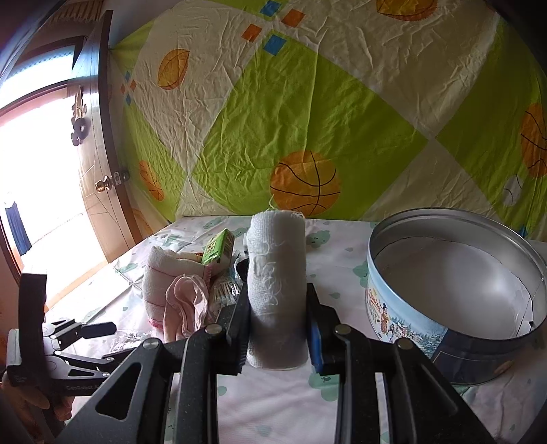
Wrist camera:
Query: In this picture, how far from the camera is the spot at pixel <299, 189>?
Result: about 0.421 m
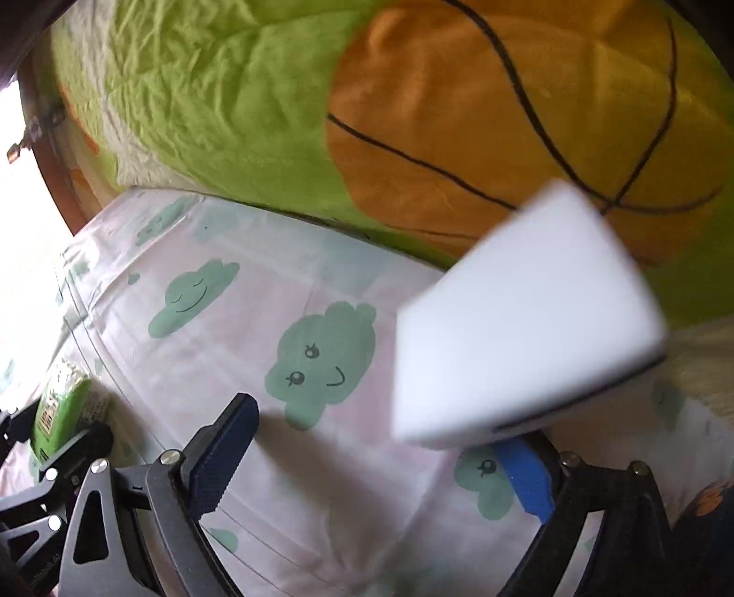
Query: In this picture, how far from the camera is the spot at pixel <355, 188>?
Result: about 0.125 m
